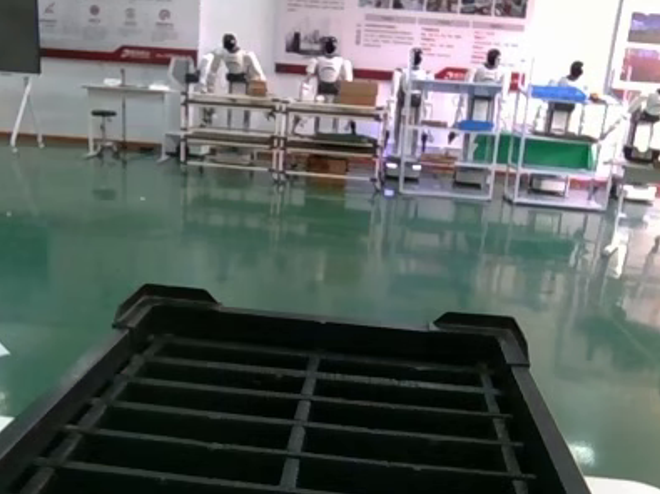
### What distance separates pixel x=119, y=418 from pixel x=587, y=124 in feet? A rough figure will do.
approx. 20 feet

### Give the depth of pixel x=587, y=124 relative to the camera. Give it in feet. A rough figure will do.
approx. 19 feet

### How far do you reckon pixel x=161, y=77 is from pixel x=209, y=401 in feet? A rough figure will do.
approx. 22 feet

